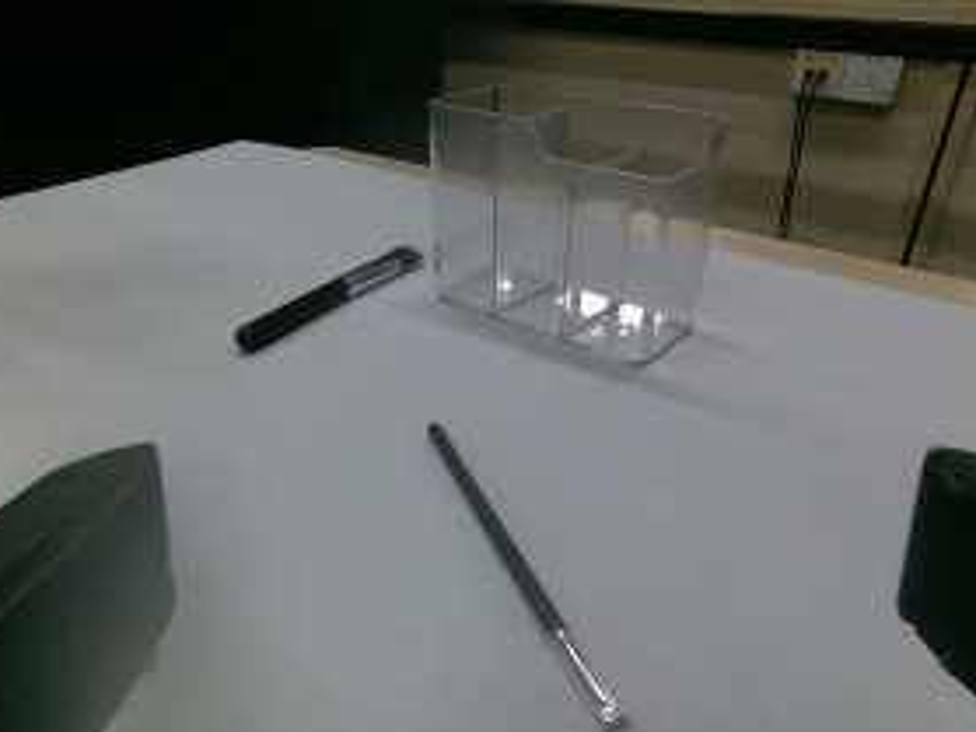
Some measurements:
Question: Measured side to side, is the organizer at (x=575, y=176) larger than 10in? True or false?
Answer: false

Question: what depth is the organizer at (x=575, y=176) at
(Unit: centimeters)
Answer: about 31.9cm

